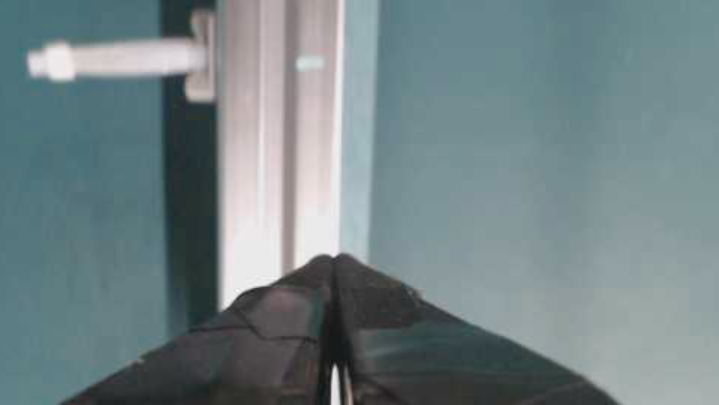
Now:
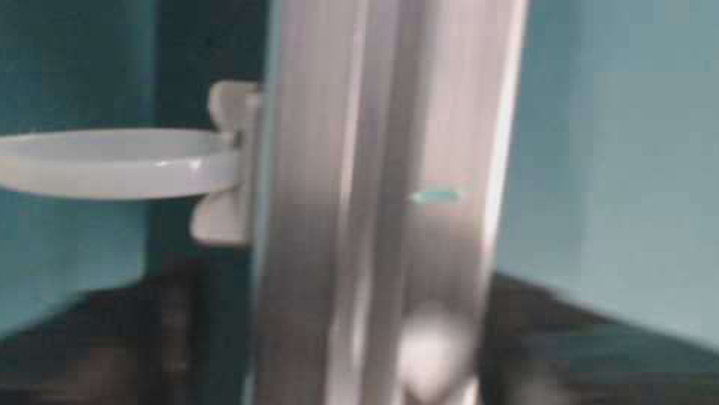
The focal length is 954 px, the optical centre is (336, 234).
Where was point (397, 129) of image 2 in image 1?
[293, 37]
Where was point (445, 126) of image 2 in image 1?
[315, 35]
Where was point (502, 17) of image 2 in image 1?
out of view
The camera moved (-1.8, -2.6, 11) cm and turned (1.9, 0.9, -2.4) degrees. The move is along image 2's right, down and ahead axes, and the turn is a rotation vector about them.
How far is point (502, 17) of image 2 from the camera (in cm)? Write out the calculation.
Match in image 1: out of view, so can't triangulate
Depth ~ 11.5 cm
